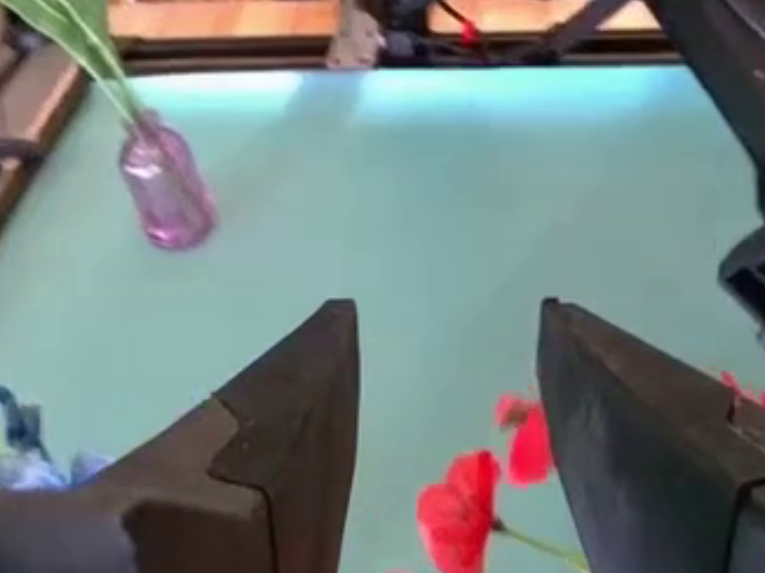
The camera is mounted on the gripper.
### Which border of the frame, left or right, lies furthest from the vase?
Right

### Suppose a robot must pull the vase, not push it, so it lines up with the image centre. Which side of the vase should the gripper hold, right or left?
Right

